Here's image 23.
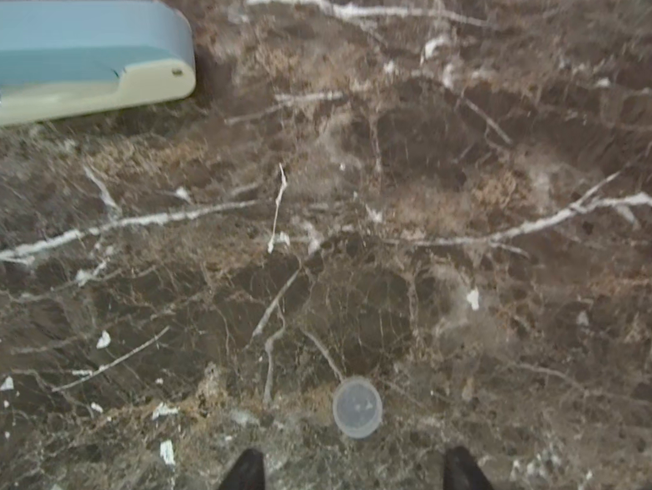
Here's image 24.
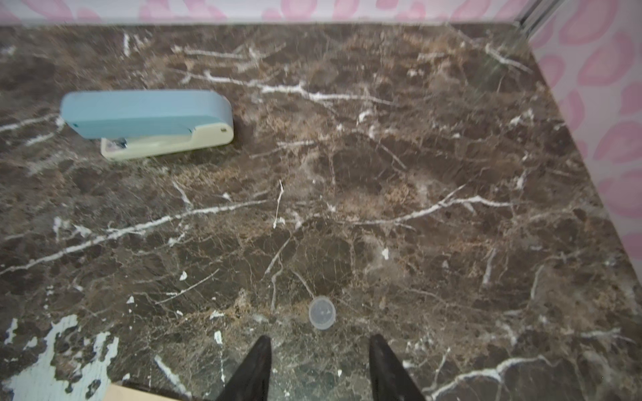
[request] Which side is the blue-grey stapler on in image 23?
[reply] left
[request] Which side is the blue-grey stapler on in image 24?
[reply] left
